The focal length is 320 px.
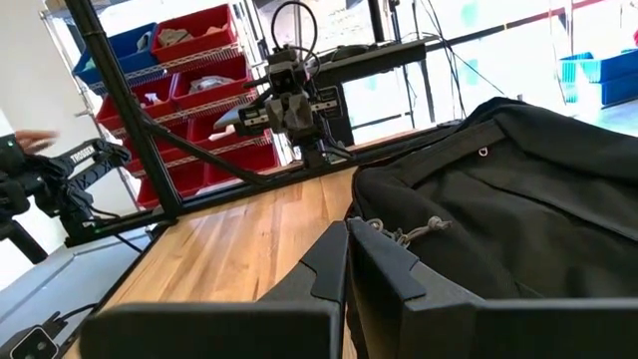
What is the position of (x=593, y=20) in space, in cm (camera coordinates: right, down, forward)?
(272.9, -159.8, 319.3)

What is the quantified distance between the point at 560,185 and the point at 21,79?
3.368 metres

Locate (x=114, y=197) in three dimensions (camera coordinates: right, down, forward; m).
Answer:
(-1.725, 0.146, 2.672)

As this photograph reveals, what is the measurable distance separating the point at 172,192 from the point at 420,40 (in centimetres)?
108.4

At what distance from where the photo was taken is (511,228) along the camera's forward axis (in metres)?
0.264

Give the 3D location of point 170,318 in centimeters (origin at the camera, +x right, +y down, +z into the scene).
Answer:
(-1.6, 1.5, 3.4)

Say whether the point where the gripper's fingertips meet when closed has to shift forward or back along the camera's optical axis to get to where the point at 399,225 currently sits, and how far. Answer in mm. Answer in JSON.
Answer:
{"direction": "forward", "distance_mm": 201}

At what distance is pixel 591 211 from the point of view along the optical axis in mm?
258

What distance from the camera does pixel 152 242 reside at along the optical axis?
26.31 inches

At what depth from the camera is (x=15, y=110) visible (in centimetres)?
245.1

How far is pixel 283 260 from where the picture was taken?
46.9 cm

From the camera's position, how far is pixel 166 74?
2.407 m

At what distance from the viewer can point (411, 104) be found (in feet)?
10.992

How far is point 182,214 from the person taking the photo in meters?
0.774

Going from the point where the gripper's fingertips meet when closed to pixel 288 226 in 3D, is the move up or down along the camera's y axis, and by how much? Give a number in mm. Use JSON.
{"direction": "down", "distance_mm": 62}

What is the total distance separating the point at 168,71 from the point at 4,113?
1307 mm

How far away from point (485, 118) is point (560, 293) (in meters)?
0.270

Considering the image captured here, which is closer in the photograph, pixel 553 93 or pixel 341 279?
pixel 341 279

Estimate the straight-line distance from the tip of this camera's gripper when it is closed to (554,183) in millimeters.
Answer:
296

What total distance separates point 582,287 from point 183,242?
60.4 cm

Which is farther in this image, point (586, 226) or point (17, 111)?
point (17, 111)

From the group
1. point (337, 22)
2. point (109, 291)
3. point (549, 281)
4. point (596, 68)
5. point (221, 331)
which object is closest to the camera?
point (221, 331)

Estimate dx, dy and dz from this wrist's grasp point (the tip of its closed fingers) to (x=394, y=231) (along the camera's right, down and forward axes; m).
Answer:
(0.060, 0.031, 0.201)

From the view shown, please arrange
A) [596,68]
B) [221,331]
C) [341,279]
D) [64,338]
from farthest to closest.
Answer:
1. [596,68]
2. [64,338]
3. [341,279]
4. [221,331]

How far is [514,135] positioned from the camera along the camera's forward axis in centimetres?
38.1

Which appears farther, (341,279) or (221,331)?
(341,279)

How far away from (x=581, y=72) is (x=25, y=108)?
16.010ft
